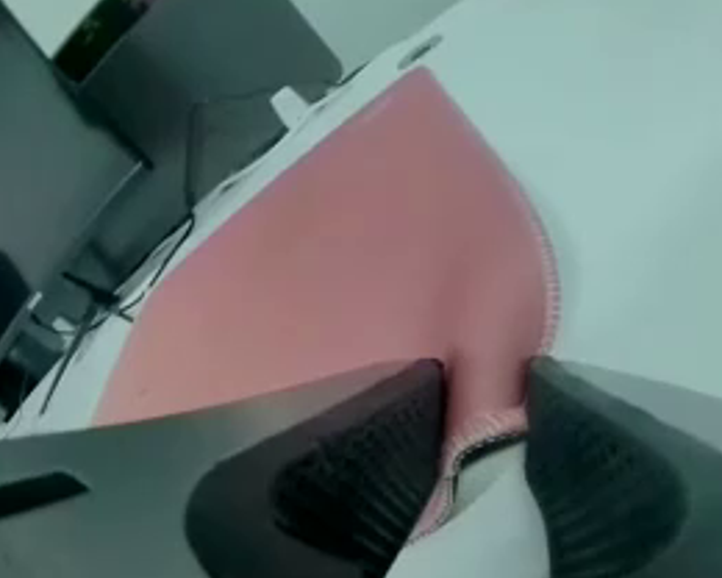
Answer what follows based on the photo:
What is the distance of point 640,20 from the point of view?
7.17 inches

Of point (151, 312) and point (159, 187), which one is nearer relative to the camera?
point (151, 312)

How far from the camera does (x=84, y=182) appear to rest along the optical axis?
0.49 metres

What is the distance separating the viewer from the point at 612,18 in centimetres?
20.5

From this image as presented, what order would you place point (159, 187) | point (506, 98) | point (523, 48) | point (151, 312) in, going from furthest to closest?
point (159, 187)
point (151, 312)
point (523, 48)
point (506, 98)

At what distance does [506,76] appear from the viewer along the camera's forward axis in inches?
10.01

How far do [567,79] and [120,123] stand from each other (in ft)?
1.98

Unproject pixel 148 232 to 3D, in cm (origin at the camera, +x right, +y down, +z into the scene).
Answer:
(-34.7, -7.7, 69.3)

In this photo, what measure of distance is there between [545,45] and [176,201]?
1.932 ft

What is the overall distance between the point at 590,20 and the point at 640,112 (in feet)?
0.44

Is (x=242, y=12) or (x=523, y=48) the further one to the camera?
(x=242, y=12)

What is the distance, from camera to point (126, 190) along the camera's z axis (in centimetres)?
50.2

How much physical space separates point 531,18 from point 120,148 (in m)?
0.47

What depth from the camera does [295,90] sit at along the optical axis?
0.55m

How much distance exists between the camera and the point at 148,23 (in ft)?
1.58

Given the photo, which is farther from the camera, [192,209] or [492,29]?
[192,209]

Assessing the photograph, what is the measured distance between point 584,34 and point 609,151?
0.440 feet

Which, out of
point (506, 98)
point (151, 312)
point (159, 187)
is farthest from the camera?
point (159, 187)

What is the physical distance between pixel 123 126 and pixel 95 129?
0.431ft

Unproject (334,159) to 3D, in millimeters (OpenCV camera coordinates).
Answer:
(-25, -106, 349)

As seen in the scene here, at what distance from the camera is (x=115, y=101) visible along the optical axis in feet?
1.79

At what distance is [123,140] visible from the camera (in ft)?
1.54

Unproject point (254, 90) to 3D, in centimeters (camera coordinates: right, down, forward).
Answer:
(-15.8, -26.0, 54.7)
